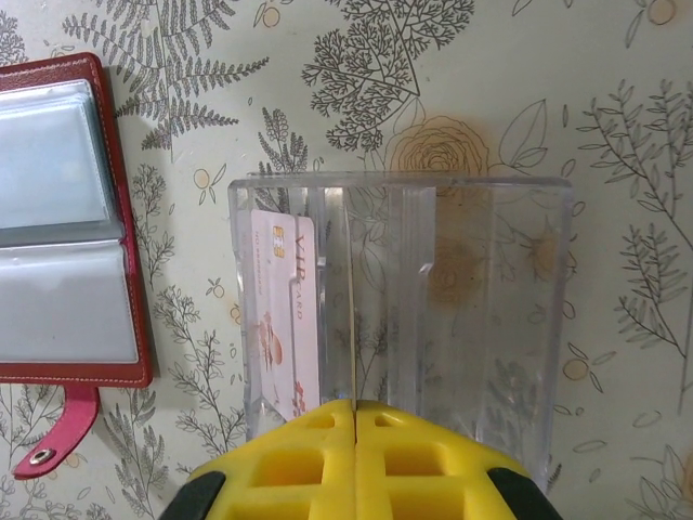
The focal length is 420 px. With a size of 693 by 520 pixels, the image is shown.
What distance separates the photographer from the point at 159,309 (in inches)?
8.21

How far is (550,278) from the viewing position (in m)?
0.166

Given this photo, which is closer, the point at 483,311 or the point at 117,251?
the point at 483,311

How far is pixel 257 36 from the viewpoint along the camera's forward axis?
0.565 ft

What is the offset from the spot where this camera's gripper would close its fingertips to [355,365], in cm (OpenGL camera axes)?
(0.1, -0.8, -8.2)

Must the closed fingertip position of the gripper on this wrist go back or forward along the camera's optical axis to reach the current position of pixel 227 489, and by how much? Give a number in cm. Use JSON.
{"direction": "back", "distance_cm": 3.5}

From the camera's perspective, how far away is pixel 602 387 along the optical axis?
17.0cm

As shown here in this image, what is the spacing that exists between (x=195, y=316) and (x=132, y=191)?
6.7 centimetres

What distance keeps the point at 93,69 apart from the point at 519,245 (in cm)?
19.7

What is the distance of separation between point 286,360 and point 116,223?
10.6 cm

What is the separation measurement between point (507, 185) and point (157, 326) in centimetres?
17.6

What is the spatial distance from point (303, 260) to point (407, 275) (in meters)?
0.049

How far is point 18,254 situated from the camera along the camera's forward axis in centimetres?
21.0

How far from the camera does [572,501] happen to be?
18.2 centimetres

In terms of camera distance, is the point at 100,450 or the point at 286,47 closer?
the point at 286,47

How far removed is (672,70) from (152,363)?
25.4 cm

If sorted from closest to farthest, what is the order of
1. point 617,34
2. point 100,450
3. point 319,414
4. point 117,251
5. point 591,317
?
1. point 319,414
2. point 617,34
3. point 591,317
4. point 117,251
5. point 100,450

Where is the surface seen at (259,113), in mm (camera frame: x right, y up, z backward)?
(-38, 62, -178)

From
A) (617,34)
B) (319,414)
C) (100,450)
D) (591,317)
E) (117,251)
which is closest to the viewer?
(319,414)

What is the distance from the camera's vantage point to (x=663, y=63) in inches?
5.67

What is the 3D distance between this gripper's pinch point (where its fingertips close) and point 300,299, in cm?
6.2

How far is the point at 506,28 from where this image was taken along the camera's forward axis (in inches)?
5.99

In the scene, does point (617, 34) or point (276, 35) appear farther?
point (276, 35)

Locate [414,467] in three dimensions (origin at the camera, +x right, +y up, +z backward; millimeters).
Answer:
(11, -36, -72)

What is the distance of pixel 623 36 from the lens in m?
0.145

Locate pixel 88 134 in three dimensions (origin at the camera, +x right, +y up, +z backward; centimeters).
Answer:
(-11.6, 5.5, -18.5)

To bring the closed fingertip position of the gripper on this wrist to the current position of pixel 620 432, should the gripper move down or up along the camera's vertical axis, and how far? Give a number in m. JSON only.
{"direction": "down", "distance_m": 0.035}
